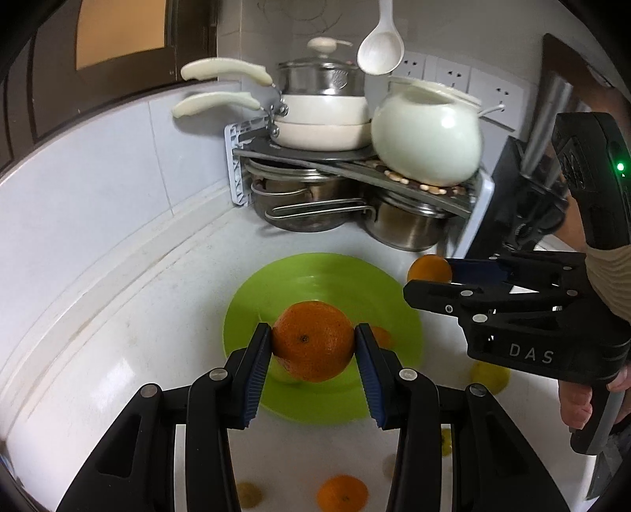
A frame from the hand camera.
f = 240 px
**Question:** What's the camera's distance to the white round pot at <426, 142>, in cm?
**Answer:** 22.1 cm

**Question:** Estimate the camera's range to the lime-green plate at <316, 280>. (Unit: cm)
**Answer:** 31.7 cm

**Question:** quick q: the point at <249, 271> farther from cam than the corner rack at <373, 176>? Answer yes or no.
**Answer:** yes

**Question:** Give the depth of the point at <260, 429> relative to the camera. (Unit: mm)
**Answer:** 185 mm

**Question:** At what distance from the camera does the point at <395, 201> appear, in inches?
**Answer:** 12.9 in

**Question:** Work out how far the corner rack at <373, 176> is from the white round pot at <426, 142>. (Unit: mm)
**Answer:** 84 mm

